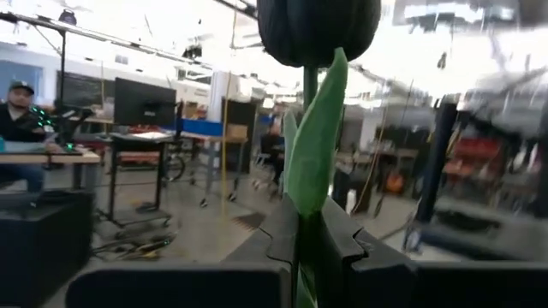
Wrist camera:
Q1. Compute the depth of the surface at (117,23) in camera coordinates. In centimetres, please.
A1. The surface at (117,23) sits about 383 cm away.

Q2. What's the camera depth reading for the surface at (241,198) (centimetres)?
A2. Approximately 452 cm.

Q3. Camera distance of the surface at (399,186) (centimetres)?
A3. About 501 cm from the camera.

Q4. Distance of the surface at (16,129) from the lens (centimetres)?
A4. I'd estimate 215 cm.

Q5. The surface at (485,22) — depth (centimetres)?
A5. About 385 cm from the camera.

